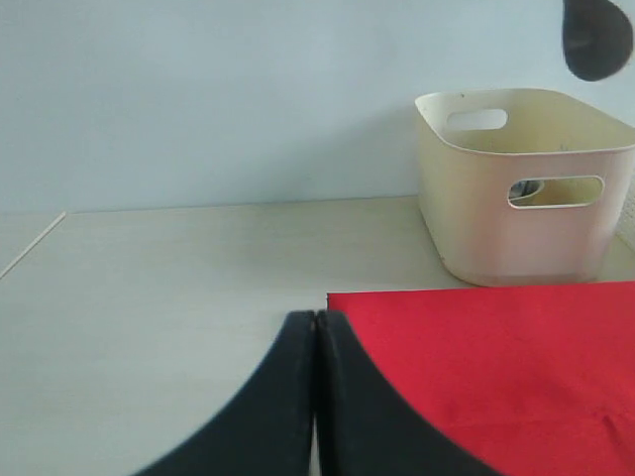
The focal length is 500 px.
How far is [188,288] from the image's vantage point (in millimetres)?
510

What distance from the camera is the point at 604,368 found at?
0.38 meters

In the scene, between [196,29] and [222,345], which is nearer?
[222,345]

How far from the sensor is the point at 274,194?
0.68 meters

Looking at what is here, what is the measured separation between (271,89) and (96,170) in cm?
25.5

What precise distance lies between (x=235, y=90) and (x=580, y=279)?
43.2cm

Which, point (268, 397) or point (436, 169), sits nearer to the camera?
point (268, 397)

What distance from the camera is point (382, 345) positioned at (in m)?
0.41

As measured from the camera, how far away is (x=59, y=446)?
350 millimetres

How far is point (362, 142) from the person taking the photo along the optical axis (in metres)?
0.64

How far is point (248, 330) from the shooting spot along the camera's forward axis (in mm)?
447

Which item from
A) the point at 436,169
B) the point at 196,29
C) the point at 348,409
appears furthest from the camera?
the point at 196,29

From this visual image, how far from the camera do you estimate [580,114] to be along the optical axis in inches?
21.40

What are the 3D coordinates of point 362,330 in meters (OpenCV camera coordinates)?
(0.038, 0.078, 0.425)

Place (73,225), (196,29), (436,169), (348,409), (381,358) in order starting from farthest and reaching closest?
(73,225) > (196,29) > (436,169) > (381,358) > (348,409)

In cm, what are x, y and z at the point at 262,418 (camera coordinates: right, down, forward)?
(-0.8, 2.6, 7.4)

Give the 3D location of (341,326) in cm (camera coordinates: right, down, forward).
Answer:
(0.5, 1.9, 10.6)

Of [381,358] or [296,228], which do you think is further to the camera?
[296,228]

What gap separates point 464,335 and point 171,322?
0.26 meters

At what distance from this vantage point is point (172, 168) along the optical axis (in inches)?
25.63

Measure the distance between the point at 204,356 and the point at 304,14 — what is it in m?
0.39

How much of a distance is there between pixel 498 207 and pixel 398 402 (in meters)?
0.40

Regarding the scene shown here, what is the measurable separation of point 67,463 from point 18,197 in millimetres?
449
